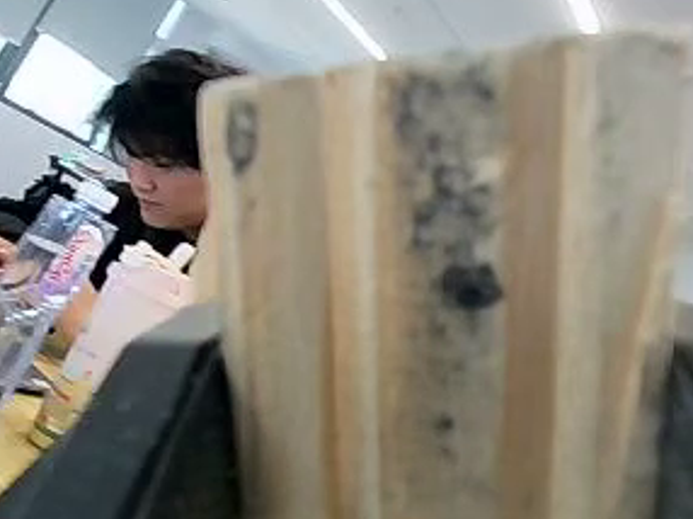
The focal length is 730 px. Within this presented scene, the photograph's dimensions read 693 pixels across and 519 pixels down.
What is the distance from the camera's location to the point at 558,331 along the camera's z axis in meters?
0.067

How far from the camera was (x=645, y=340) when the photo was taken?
2.61 inches

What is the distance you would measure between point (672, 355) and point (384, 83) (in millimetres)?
38

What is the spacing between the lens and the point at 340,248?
0.071m

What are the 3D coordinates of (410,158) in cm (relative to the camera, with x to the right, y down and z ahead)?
(0.6, -0.9, 6.7)

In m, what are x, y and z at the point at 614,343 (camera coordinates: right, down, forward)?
(0.025, 0.008, 0.066)

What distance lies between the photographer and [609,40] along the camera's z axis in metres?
0.062

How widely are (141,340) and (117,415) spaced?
0.038 ft

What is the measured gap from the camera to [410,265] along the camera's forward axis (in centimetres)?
6.8

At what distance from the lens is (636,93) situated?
62 millimetres

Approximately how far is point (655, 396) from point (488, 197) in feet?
0.081

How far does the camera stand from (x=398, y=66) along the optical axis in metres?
0.066

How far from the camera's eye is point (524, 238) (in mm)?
66

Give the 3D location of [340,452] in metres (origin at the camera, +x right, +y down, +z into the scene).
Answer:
(0.000, 0.019, 0.074)

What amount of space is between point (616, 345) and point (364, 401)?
0.025 metres

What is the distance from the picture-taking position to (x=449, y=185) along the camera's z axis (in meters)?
0.066

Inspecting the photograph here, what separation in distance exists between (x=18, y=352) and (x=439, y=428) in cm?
71.9
